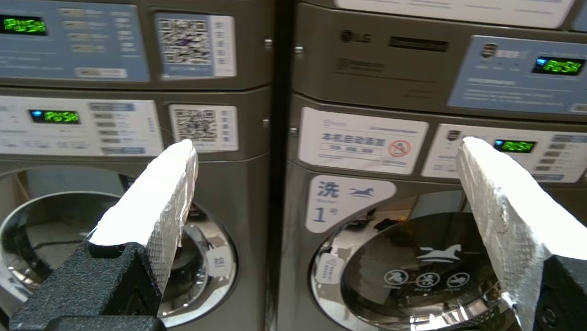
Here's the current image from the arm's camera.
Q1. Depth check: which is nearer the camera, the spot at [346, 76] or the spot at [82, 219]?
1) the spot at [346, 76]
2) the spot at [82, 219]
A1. 1)

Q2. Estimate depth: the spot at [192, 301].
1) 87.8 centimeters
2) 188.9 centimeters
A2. 1)

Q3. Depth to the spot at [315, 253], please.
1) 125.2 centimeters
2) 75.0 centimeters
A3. 2)

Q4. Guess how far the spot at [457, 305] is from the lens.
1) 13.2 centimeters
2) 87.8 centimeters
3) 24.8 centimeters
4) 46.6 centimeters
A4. 2)

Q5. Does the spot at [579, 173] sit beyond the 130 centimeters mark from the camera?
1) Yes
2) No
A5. 2)

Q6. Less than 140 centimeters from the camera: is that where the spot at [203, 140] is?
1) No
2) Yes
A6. 2)

